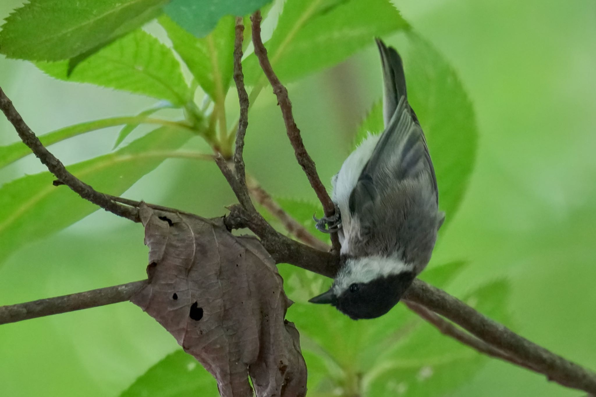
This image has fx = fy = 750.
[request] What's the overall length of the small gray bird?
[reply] About 121 millimeters.
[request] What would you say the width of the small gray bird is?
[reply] My estimate is 50 millimeters.
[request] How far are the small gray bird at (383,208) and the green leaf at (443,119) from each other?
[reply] Somewhere around 56 millimeters.
